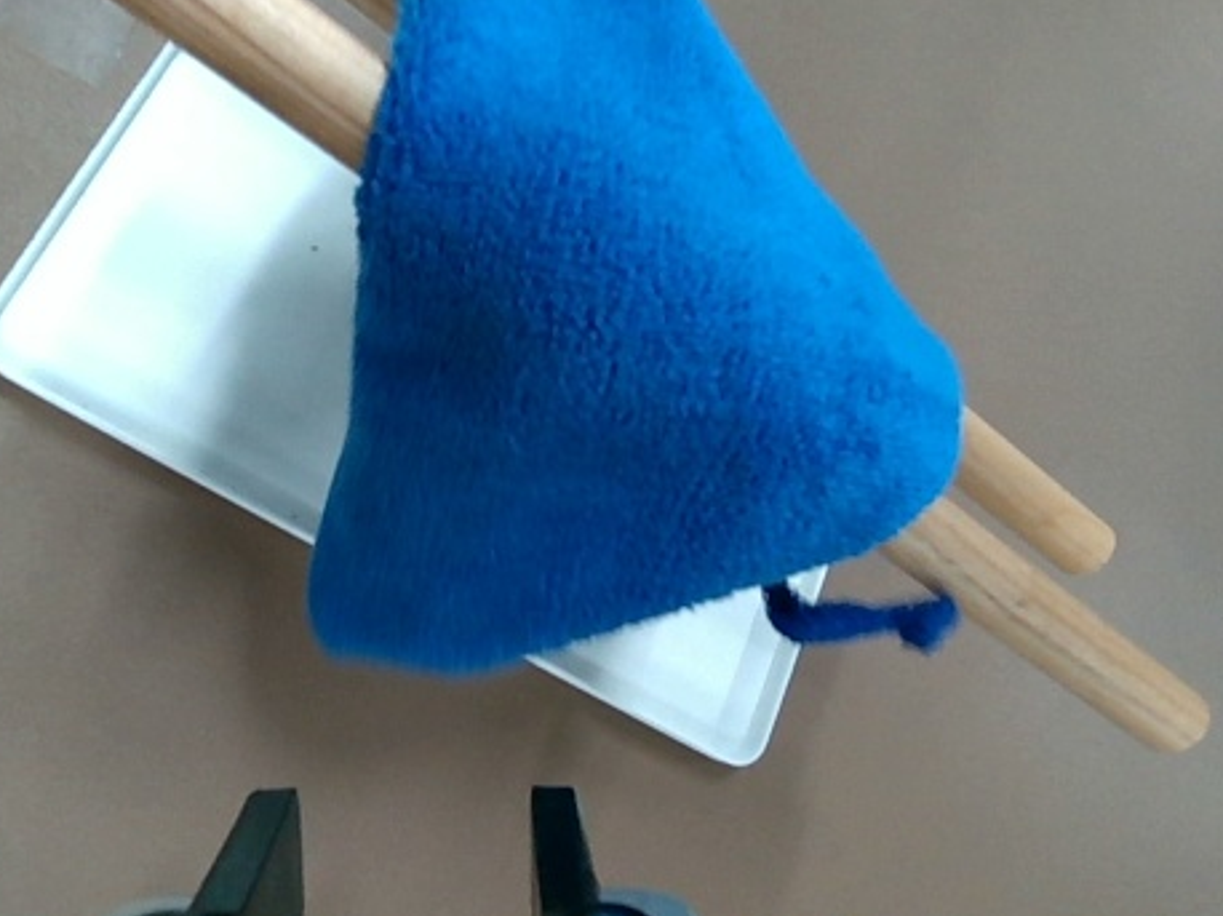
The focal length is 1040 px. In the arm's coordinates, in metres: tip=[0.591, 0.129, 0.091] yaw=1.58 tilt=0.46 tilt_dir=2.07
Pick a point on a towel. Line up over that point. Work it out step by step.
Towel: pixel (652, 391)
Where the gripper would land: (282, 757)
Gap right in the picture ≈ 0.024 m
Gap up in the picture ≈ 0.068 m
Picture right, in the arm's axes = (cos(yaw), sin(yaw)) = (cos(1.58), sin(1.58)) = (-0.009, 1.000)
Picture up, in the arm's axes = (-sin(yaw), cos(yaw)) = (-1.000, -0.009)
Move = gap right × picture right + gap up × picture up = 0.024 × (-0.009, 1.000) + 0.068 × (-1.000, -0.009) = (-0.068, 0.023) m
Goal = tip + move = (0.591, 0.129) + (-0.068, 0.023) = (0.523, 0.152) m
Length of the move = √((-0.068)² + 0.023²) = 0.072 m
Already lined up (within 0.02 m)? 0.072 ≥ 0.02, so no
